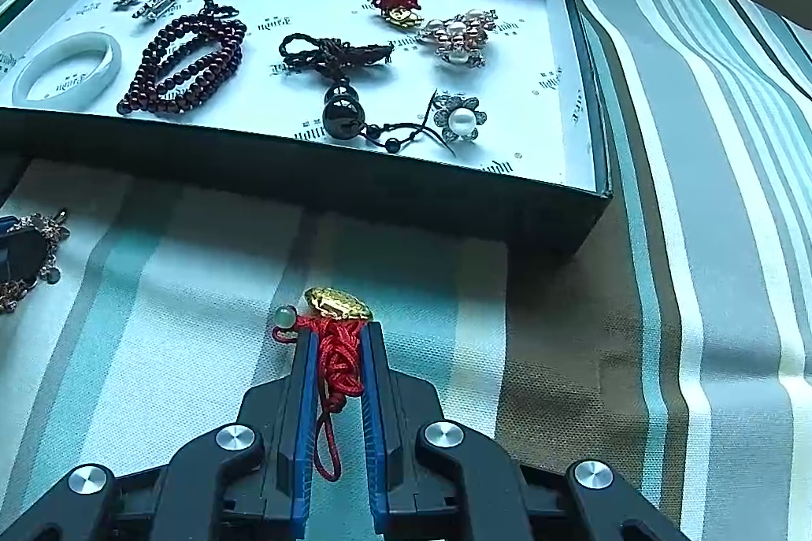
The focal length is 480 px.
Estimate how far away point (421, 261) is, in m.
0.162
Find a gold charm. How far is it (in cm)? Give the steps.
Pixel: (327, 301)
Edges: (305, 297), (370, 310)
Size in the image = sqrt((370 - 305)**2 + (310 - 297)**2) = 66 px
Actual size ~ 2.0 cm
Depth = focal length * actual size / size in the image = 480 * 2.0 / 66 = 14.5 cm
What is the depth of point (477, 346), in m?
0.143
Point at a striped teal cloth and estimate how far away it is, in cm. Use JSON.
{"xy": [747, 337], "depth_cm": 13.3}
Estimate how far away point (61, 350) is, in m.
0.147
